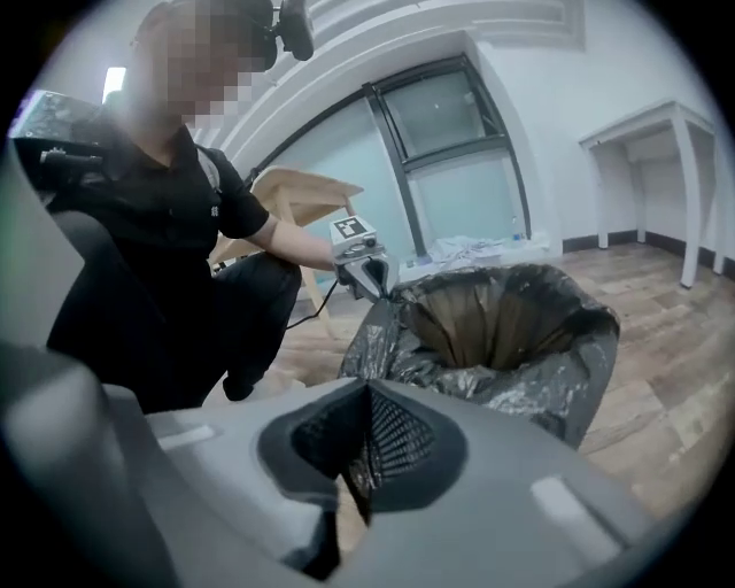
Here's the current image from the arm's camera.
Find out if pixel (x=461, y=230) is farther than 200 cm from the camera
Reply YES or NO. NO
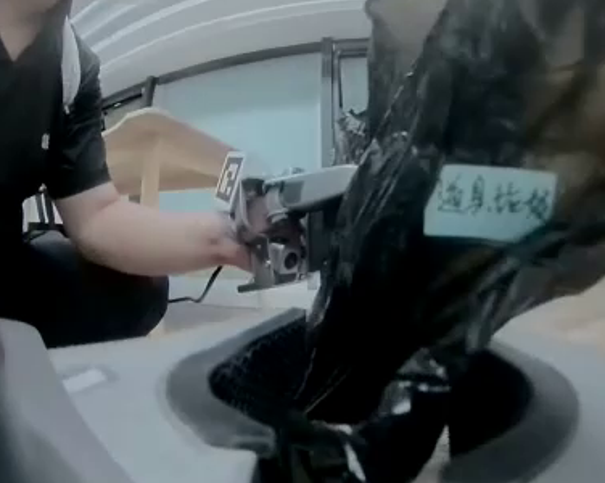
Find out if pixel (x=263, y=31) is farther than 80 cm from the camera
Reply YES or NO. YES
